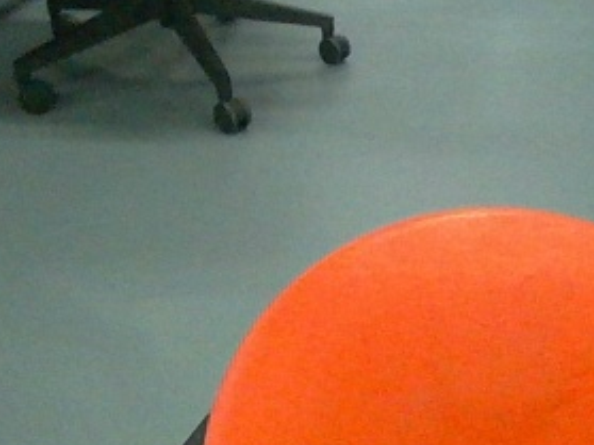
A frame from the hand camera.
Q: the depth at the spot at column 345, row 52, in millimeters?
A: 1756 millimeters.
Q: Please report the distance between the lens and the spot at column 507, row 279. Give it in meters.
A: 0.067 meters.
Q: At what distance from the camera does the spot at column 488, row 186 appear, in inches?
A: 51.4 inches.
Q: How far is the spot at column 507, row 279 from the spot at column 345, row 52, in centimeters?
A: 172.9 centimeters.
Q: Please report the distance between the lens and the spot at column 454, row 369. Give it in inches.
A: 2.5 inches.
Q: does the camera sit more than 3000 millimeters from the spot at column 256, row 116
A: No.
